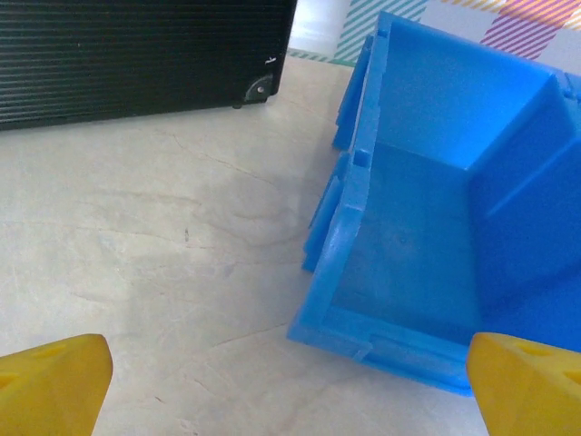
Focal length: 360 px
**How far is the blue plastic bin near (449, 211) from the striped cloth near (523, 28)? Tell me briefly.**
Around 11.0 inches, point to point.

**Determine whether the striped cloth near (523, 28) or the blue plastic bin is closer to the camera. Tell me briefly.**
The blue plastic bin is closest.

